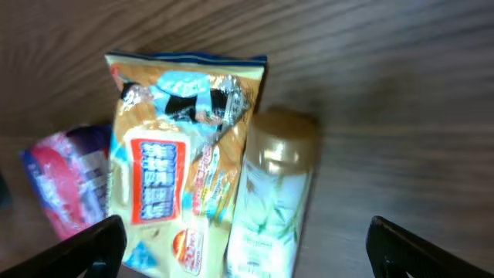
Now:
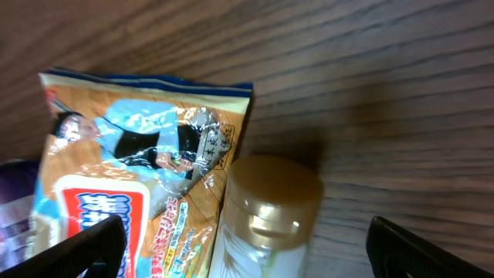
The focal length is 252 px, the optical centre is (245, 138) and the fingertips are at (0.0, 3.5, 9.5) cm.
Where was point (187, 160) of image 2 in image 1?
[218, 116]
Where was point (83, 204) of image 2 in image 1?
[144, 151]
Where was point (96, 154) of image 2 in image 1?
[152, 112]
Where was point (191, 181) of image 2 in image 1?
[221, 132]
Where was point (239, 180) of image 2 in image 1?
[256, 126]
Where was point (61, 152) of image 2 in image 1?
[127, 112]
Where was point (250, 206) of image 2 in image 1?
[264, 142]
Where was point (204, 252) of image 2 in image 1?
[231, 190]
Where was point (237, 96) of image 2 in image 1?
[254, 66]
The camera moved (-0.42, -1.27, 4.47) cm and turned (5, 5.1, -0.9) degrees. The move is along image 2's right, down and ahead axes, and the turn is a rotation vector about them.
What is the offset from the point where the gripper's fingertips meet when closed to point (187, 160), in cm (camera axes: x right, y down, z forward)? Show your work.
Same point in image 1: (218, 116)
Lens distortion: small
Corrected for the turn = (218, 116) rotated by (-5, -5.1, 0.9) degrees = (195, 137)
Disparity in y = 137 - 160 = -23 px
Pixels from centre = 137 - 138 = -1 px
Depth = (focal length · move down - pixels from centre · move ahead) / disparity = (252 · (-1.27) - (-1) · 4.47) / (-23) = (-320.04 - (-4.47)) / (-23) = -315.57 / (-23) = 13.7 cm
Right of the camera = (x - centre x) · depth / focal length = (187 - 245) · 13.7 / 252 = -3.2 cm
Down from the camera = (y - centre y) · depth / focal length = (160 - 138) · 13.7 / 252 = 1.2 cm
From the fingertips = (right, down, depth) - fingertips = (-3.2, 1.2, 13.7) - (0.0, 3.5, 9.5) = (-3.2, -2.3, 4.2) cm
Between the fingers? no
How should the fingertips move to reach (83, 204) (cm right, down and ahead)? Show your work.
Same point in image 1: (144, 151)
Lens distortion: small
Corrected for the turn = (144, 151) rotated by (-5, -5.1, 0.9) degrees = (116, 172)
Disparity in x = 116 - 83 = 33 px
Pixels from centre = 116 - 245 = -129 px
Depth = (focal length · move right - pixels from centre · move ahead) / disparity = (252 · (-0.42) - (-129) · 4.47) / 33 = (-105.84 - (-576.63)) / 33 = 470.79 / 33 = 14.3 cm
Right of the camera = (x - centre x) · depth / focal length = (83 - 245) · 14.3 / 252 = -9.2 cm
Down from the camera = (y - centre y) · depth / focal length = (204 - 138) · 14.3 / 252 = 3.7 cm
From the fingertips = (right, down, depth) - fingertips = (-9.2, 3.7, 14.3) - (0.0, 3.5, 9.5) = (-9.2, 0.2, 4.8) cm
Between the fingers? no
